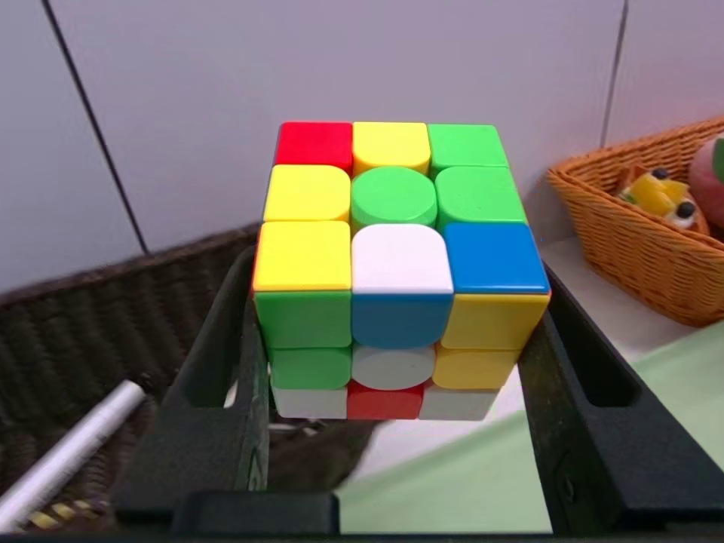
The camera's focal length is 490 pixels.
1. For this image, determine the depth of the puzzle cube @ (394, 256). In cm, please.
about 9.4 cm
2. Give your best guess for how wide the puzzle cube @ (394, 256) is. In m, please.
about 0.055 m
